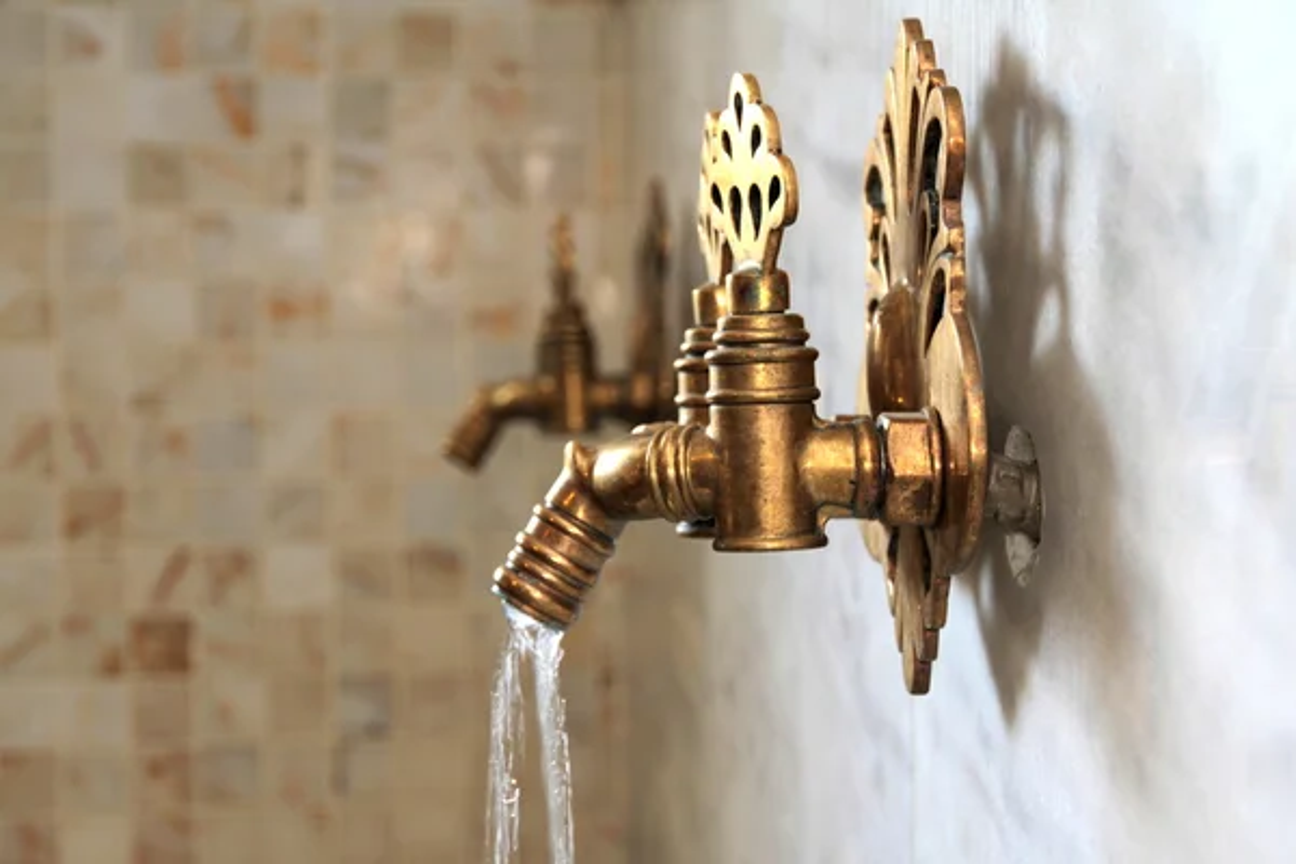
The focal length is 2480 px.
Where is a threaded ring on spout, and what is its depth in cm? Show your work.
Location: (554, 567)
Edge pixels: (525, 612), (582, 523)
Apparent size = √((582 − 525)² + (612 − 523)²) = 106 px
Actual size ≈ 2.6 cm
Depth = focal length × actual size ÷ apparent size = 2480 × 2.6 ÷ 106 = 60.8 cm
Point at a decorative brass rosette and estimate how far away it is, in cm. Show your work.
Location: (925, 338)
Edge pixels: (912, 20), (925, 687)
Apparent size = √((925 − 912)² + (687 − 20)²) = 667 px
Actual size ≈ 16.8 cm
Depth = focal length × actual size ÷ apparent size = 2480 × 16.8 ÷ 667 = 62.5 cm
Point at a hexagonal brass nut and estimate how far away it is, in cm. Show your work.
Location: (910, 467)
Edge pixels: (910, 413), (912, 523)
Apparent size = √((912 − 910)² + (523 − 413)²) = 110 px
Actual size ≈ 2.7 cm
Depth = focal length × actual size ÷ apparent size = 2480 × 2.7 ÷ 110 = 60.9 cm
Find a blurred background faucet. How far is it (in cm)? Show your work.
Location: (577, 361)
Edge pixels: (474, 469), (668, 232)
Apparent size = √((668 − 474)² + (469 − 232)²) = 306 px
Actual size ≈ 16.2 cm
Depth = focal length × actual size ÷ apparent size = 2480 × 16.2 ÷ 306 = 131.3 cm
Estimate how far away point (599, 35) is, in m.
1.593
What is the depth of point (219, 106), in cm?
156.7
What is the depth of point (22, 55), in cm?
155.4
